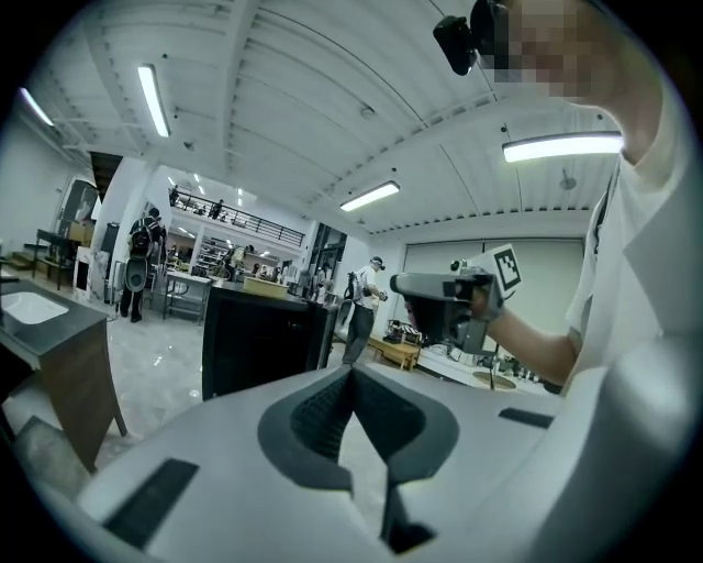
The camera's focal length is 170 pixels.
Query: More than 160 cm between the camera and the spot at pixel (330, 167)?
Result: Yep.
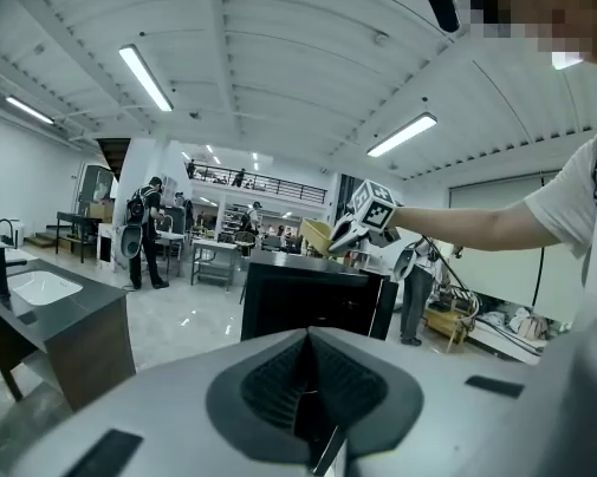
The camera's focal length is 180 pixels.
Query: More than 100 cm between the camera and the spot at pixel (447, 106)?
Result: Yep.
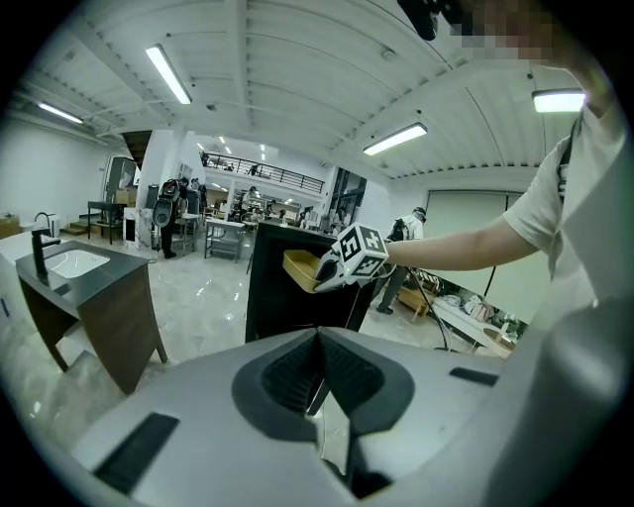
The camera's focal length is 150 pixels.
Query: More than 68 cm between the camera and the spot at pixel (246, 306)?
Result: Yep.
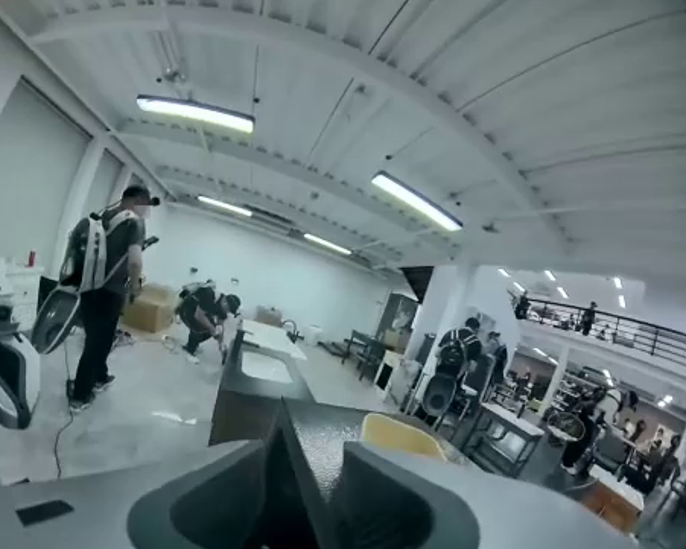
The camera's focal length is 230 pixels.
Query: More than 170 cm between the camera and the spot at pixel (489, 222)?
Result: Yep.
